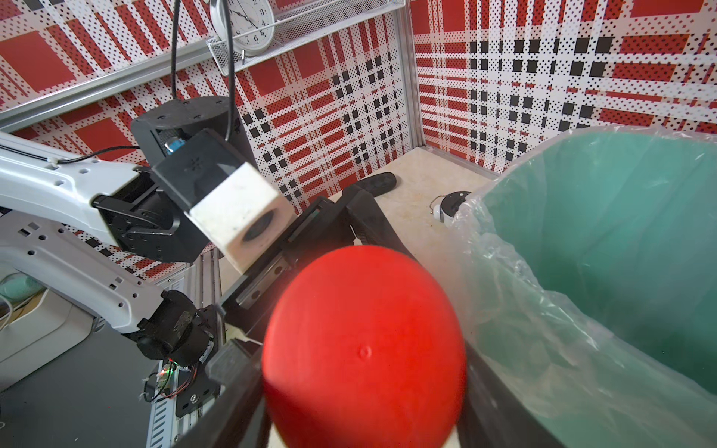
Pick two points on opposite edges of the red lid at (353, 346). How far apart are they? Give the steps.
Real size ≈ 6.2 cm
Opposite edges: (264, 347), (463, 345)
Apparent size = √((463 - 264)² + (347 - 345)²) = 199 px
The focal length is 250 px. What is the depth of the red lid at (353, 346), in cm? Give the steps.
Depth = focal length × real size / apparent size = 250 × 6.2 / 199 = 7.8 cm
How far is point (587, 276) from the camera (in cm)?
32.7
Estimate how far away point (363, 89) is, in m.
0.75
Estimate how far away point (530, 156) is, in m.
0.26
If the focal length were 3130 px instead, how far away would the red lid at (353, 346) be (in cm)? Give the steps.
Depth = focal length × real size / apparent size = 3130 × 6.2 / 199 = 97.5 cm
